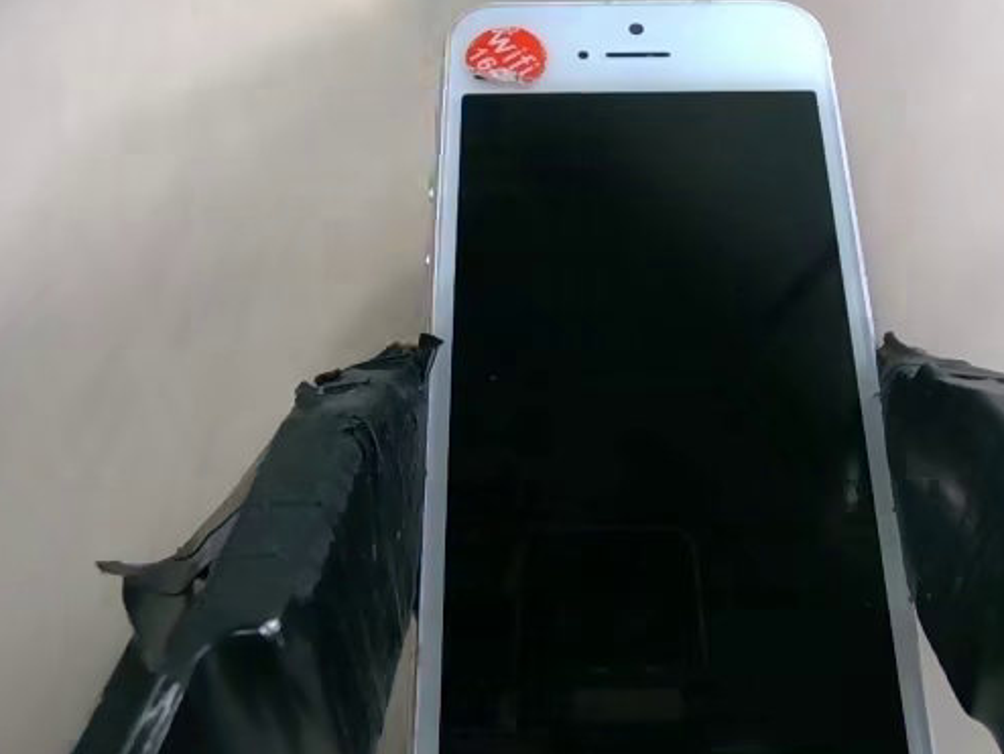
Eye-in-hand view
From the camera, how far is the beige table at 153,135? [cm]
It's about 13.6 cm away.
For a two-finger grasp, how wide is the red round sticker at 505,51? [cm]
That'd be about 1.3 cm.
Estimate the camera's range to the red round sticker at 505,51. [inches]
The camera is 4.9 in from the red round sticker at 505,51.
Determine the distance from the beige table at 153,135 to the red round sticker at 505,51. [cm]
6.3 cm
